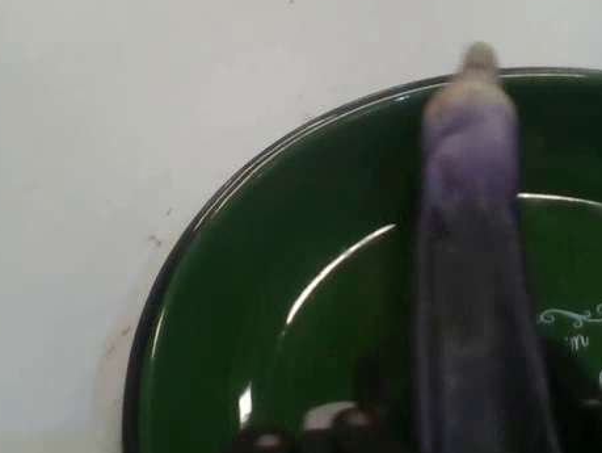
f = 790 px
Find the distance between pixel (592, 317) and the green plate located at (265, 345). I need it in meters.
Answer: About 0.097 m.
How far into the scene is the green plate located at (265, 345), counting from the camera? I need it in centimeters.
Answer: About 23.1 cm.
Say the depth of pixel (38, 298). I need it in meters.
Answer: About 0.258 m.
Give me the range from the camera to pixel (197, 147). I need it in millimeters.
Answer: About 303 mm.
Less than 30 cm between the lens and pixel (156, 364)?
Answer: Yes.
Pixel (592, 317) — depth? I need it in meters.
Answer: About 0.235 m.
